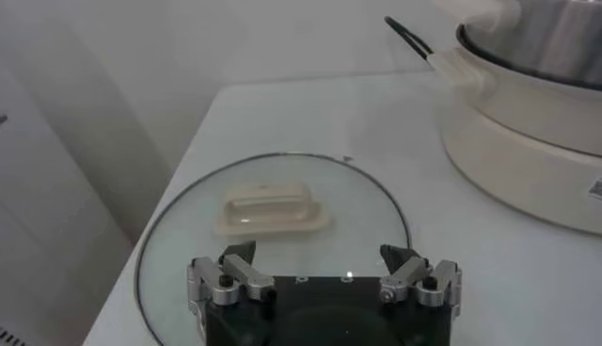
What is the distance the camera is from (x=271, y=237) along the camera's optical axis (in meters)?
0.332

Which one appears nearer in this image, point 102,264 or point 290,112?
point 290,112

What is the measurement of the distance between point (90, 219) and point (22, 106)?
0.250 metres

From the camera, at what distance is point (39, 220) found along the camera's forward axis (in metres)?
0.526

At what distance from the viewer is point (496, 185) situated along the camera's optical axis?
34.2 centimetres

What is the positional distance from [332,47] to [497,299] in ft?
1.648

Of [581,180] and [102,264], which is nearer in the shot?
[581,180]

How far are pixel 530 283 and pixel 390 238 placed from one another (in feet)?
0.417

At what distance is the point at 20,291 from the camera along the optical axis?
496mm

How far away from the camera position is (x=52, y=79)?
635 mm

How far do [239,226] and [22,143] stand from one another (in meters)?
0.445

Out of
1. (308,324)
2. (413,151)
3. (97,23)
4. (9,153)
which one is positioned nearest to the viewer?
(308,324)

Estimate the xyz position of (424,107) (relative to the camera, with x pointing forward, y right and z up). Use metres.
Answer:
(0.527, 0.209, 0.114)

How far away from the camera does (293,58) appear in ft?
2.022

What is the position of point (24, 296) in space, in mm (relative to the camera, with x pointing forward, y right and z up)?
(503, -455, -200)

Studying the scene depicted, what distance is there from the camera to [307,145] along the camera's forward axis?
46.8cm

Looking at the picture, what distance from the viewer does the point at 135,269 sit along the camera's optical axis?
313 millimetres
